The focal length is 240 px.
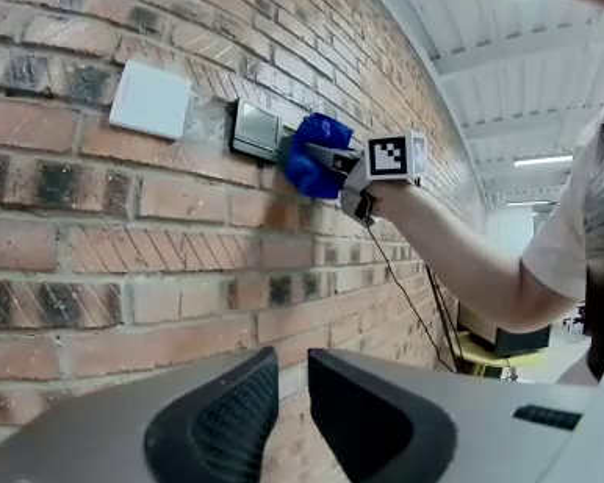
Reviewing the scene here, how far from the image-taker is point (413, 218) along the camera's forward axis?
0.350 meters

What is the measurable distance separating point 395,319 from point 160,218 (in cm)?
75.5

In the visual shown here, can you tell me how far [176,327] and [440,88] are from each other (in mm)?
2111

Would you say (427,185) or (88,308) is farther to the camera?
(427,185)

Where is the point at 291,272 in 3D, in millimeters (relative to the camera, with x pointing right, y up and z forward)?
(-18, -55, 410)

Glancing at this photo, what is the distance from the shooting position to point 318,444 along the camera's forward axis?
0.491 metres

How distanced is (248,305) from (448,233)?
320 mm

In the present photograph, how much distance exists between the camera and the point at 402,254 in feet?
2.551

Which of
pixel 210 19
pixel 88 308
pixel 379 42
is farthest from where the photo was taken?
pixel 379 42

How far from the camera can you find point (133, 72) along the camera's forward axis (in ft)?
0.672

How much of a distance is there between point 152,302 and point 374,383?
0.267m

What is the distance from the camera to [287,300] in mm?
403

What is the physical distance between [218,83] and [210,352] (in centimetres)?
39.3

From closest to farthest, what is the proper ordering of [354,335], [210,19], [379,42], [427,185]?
[210,19] < [354,335] < [379,42] < [427,185]

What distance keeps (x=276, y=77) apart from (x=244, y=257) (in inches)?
12.91

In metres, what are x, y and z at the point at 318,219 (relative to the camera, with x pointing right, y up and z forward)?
(0.032, 0.043, 0.457)

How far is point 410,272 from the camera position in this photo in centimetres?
84.2

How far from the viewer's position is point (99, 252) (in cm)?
20.4

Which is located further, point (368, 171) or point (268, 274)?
point (268, 274)

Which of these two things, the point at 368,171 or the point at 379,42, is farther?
the point at 379,42

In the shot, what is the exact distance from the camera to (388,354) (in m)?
0.737

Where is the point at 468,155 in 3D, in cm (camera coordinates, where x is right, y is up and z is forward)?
(199.3, 100.5, 241.4)

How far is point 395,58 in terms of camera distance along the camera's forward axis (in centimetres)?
81.1
